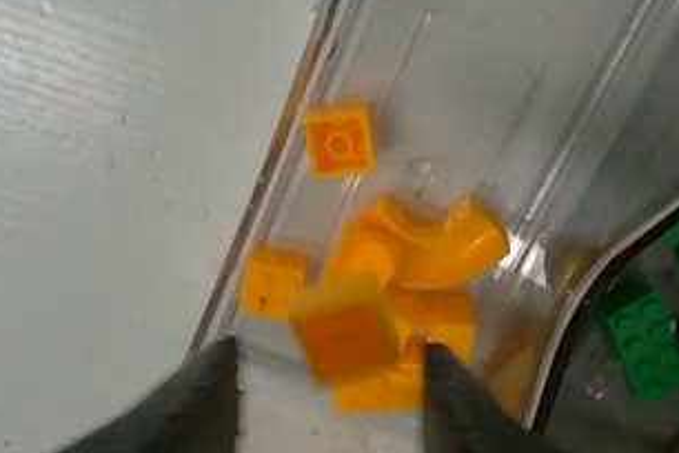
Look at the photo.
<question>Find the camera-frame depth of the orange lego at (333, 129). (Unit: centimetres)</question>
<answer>21.5 cm.</answer>
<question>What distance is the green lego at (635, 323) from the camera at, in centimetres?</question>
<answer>23.6 cm.</answer>
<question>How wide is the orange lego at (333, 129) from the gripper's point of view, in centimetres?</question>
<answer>1.6 cm.</answer>
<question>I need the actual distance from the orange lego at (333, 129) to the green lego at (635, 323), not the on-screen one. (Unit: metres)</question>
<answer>0.097 m.</answer>
